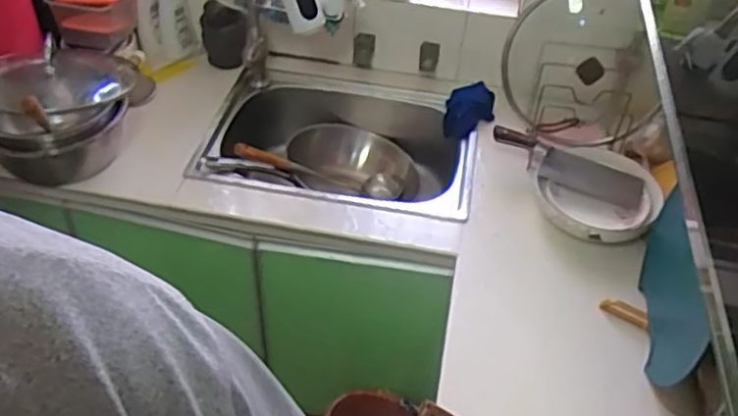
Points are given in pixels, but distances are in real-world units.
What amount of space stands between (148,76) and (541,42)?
90.2 centimetres

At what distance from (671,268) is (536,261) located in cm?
22.1

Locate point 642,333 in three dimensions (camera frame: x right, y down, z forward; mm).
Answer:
(437, 200, 1088)

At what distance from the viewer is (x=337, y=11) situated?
1342mm

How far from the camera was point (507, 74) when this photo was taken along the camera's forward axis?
1.529 metres

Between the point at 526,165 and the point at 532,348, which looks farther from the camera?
the point at 526,165

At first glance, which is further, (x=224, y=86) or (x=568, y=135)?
(x=224, y=86)

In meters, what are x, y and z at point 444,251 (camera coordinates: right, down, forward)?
(0.136, 0.079, 1.236)

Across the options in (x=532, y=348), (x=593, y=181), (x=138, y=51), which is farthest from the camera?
(x=138, y=51)

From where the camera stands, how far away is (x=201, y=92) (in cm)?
163.6

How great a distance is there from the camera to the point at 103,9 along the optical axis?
1545 mm

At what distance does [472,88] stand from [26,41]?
97.1 cm

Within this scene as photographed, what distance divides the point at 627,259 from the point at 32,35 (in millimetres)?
1265

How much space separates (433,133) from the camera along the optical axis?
1.600m

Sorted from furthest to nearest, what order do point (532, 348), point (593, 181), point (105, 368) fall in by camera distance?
point (593, 181) → point (532, 348) → point (105, 368)

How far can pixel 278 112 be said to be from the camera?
5.605 feet

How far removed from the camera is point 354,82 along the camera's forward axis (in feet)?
5.297

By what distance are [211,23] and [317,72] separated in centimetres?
27.4

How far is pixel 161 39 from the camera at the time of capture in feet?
5.440

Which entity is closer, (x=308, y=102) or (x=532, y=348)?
(x=532, y=348)

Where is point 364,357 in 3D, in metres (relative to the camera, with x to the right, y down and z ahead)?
(-0.010, 0.354, 1.608)

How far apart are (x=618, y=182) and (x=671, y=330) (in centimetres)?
33.4

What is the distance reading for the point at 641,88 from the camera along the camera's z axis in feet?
4.873
